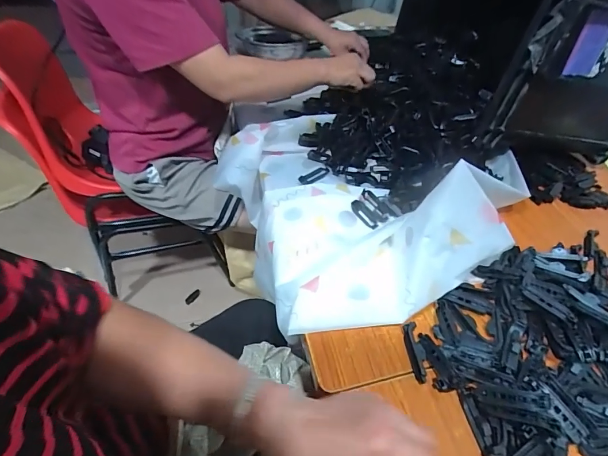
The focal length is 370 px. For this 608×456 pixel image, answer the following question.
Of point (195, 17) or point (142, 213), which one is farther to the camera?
point (142, 213)

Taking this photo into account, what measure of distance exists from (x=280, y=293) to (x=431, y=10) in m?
0.82

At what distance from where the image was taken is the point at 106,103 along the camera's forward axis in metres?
0.79

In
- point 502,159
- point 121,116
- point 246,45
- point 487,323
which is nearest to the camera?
point 487,323

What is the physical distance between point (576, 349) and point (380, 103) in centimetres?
57.8

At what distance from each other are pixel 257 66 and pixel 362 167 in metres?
0.26

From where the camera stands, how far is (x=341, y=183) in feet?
2.08

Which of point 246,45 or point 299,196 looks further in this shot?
point 246,45

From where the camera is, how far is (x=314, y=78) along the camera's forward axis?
0.72 meters

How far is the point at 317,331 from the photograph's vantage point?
1.505 ft

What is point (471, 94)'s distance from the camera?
757 millimetres

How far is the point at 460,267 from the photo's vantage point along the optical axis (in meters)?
0.47

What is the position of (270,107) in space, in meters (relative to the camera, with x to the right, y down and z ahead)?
(-0.067, -0.267, 0.841)

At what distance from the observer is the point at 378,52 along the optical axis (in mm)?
1002

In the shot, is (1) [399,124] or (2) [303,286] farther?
(1) [399,124]

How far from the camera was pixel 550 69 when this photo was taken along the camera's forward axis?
0.54 meters

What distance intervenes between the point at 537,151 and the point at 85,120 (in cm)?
106.2

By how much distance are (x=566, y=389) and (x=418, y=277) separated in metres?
0.20

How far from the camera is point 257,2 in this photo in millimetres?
926

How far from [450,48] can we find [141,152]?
713mm

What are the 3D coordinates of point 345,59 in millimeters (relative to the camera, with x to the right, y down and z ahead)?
(87, -333, 738)

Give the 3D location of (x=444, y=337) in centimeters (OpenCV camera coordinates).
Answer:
(17.5, 13.5, 43.5)

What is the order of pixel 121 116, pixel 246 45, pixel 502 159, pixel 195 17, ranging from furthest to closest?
pixel 246 45
pixel 121 116
pixel 502 159
pixel 195 17
